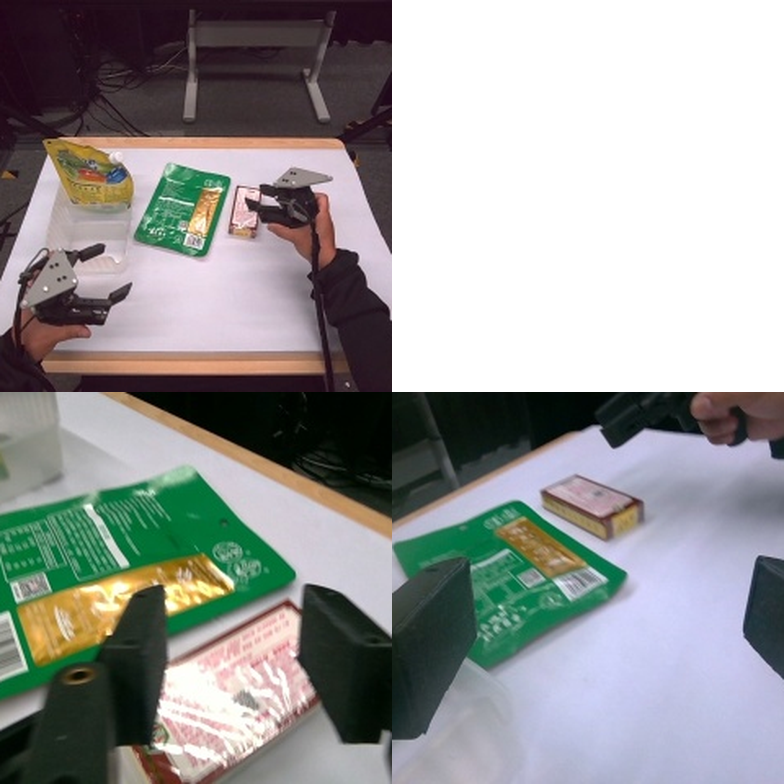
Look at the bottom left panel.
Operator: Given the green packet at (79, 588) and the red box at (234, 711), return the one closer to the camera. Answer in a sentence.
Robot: The nearer to the camera, of the green packet at (79, 588) and the red box at (234, 711), is the red box.
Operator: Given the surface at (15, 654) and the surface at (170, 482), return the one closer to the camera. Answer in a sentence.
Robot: The nearer to the camera, of the surface at (15, 654) and the surface at (170, 482), is the surface at (15, 654).
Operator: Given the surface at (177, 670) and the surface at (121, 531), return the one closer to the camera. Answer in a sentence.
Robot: The nearer to the camera, of the surface at (177, 670) and the surface at (121, 531), is the surface at (177, 670).
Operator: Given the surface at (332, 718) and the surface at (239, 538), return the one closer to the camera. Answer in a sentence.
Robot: The nearer to the camera, of the surface at (332, 718) and the surface at (239, 538), is the surface at (332, 718).
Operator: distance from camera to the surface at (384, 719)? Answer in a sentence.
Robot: In this image, the depth of the surface at (384, 719) is roughly 7.3 cm.
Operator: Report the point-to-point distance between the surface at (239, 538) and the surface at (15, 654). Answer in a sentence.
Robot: From the surface at (239, 538) to the surface at (15, 654) it is 17.4 cm.
